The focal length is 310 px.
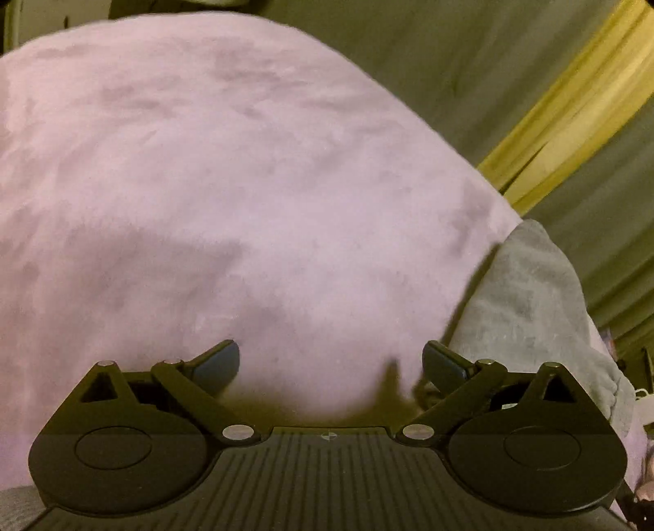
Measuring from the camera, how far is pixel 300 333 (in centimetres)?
18.9

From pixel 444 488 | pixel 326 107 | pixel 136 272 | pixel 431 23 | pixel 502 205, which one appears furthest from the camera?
pixel 431 23

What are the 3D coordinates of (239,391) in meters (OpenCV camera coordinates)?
(-0.051, 0.067, 0.155)

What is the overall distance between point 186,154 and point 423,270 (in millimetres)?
233

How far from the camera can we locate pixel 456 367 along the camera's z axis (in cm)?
10.6

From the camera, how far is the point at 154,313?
0.505 ft

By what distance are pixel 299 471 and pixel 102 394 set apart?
70mm

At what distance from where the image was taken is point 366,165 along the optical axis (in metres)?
0.317

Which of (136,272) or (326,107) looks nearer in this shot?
(136,272)

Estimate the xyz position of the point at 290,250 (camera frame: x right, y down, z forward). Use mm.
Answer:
(-29, -14, 218)

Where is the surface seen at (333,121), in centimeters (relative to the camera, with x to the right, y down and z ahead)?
(0.3, -17.8, 33.5)

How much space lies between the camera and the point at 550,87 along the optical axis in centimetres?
73.1

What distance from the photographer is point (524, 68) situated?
751mm

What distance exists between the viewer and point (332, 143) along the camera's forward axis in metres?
0.309

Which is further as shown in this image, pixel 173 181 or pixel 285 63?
pixel 285 63

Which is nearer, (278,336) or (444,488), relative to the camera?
(444,488)

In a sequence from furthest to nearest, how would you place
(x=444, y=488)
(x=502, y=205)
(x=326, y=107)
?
(x=502, y=205) > (x=326, y=107) > (x=444, y=488)

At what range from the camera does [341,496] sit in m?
0.044

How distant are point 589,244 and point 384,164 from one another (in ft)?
4.145

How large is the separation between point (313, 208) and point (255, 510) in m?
0.231

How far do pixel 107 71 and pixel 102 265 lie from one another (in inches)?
11.74

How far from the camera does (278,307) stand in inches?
7.57

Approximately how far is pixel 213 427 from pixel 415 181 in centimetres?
34.6
